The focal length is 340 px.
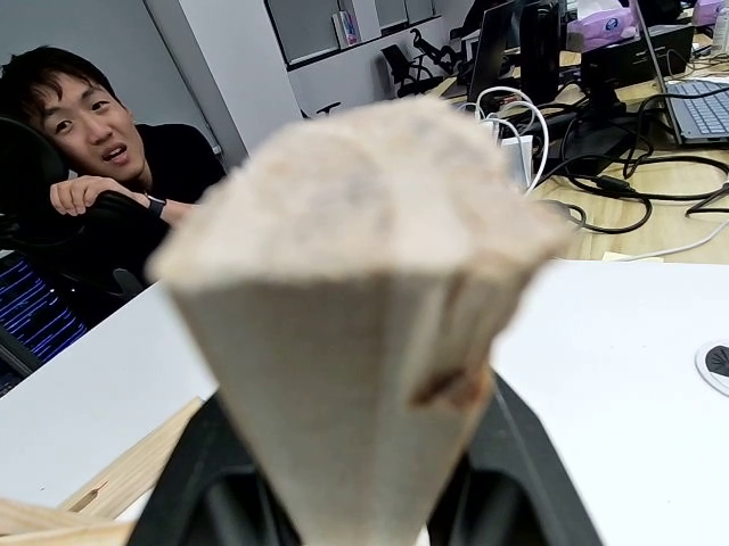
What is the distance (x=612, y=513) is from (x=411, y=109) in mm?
232

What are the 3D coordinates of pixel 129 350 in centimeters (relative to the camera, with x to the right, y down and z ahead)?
(-30.1, 7.4, 44.4)

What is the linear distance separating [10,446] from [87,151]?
627 millimetres

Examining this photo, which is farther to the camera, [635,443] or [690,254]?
[690,254]

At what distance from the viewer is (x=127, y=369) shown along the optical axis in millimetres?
413

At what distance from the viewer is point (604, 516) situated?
185 mm

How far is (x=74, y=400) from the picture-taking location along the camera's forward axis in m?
0.393

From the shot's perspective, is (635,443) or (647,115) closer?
(635,443)

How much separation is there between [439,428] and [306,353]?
0.079ft

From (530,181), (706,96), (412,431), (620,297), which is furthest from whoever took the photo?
(706,96)

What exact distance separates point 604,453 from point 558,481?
0.205 m

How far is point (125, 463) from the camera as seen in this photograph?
0.290m

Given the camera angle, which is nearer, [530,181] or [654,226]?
[654,226]

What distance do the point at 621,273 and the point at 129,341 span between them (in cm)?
57.6

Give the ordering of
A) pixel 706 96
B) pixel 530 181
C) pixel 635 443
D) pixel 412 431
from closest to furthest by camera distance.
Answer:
pixel 412 431
pixel 635 443
pixel 530 181
pixel 706 96

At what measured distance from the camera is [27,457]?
1.113 feet

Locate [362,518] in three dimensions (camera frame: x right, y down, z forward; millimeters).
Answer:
(0, 40, 61)

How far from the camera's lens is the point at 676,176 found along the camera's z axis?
1.454 ft

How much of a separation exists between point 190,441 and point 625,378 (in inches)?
11.18

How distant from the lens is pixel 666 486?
18.8cm

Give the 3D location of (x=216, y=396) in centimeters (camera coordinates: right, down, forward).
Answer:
(-3.0, 2.1, 7.0)

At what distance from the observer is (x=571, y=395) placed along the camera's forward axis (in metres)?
0.244

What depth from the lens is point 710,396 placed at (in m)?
0.218
